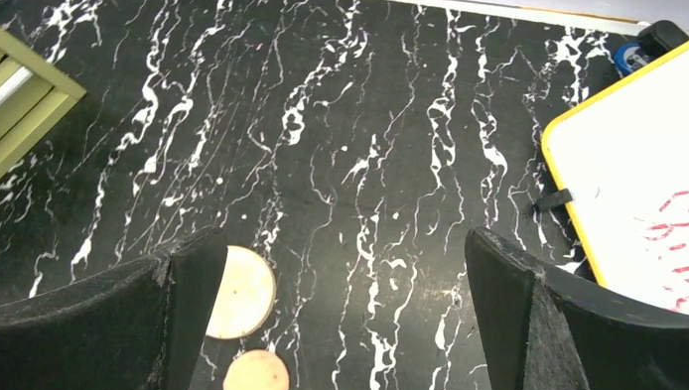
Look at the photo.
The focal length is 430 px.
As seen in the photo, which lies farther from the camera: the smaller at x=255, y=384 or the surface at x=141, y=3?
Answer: The surface at x=141, y=3, by depth.
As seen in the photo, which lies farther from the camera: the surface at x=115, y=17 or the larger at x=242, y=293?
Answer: The surface at x=115, y=17, by depth.
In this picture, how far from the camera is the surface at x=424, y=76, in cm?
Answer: 47.4 cm from the camera.
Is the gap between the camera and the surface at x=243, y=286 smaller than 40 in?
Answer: Yes.
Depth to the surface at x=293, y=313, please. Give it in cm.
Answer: Looks like 42.0 cm.
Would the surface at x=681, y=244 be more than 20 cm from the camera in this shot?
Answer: Yes.
